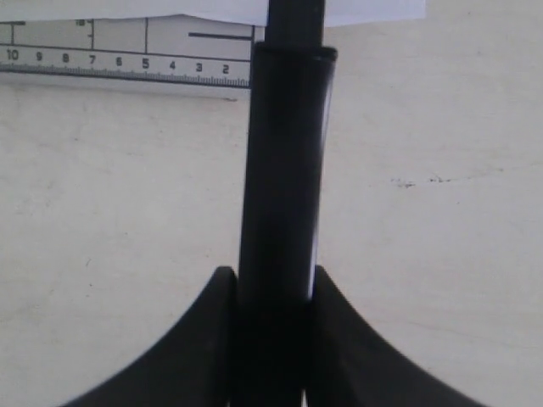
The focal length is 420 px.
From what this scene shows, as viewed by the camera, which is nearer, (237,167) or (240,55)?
(240,55)

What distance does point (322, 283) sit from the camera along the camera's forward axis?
10.1 centimetres

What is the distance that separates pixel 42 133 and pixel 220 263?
0.346 ft

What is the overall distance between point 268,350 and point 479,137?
0.531 feet

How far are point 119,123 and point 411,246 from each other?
153 millimetres

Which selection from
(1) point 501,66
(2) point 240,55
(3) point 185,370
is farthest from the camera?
(1) point 501,66

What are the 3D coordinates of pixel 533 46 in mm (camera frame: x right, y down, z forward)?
(120, -61, 192)

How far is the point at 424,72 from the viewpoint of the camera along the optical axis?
194 mm

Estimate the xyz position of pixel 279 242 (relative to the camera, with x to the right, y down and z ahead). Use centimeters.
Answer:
(0.3, 1.3, 8.7)

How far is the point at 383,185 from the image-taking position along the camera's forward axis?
20.2cm

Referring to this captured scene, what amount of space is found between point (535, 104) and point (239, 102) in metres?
0.137

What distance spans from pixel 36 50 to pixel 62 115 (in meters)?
0.046

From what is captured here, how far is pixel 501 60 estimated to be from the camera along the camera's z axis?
193 mm

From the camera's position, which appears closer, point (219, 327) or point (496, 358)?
point (219, 327)

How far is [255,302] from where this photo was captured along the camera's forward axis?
0.304ft

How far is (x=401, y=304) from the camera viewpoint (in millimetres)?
210

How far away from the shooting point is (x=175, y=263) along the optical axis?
210mm

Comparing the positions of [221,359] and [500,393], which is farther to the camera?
[500,393]

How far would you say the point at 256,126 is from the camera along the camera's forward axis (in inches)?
3.32

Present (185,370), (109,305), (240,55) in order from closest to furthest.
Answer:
(185,370)
(240,55)
(109,305)

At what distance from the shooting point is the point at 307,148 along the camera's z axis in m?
0.084

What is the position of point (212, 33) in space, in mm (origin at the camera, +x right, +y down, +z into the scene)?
(-20, -55, 157)
